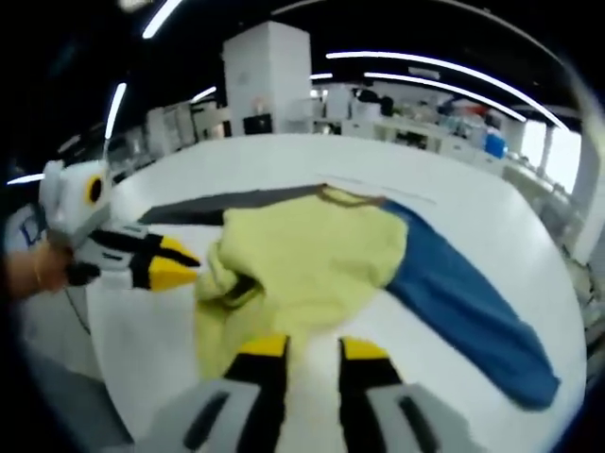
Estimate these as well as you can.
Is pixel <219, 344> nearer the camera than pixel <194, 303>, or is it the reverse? pixel <219, 344>
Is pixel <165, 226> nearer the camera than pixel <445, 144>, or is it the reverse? pixel <165, 226>
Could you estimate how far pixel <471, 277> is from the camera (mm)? 195
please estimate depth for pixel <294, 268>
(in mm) 225
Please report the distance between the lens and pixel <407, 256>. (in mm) 232
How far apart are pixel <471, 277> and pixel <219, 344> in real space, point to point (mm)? 300
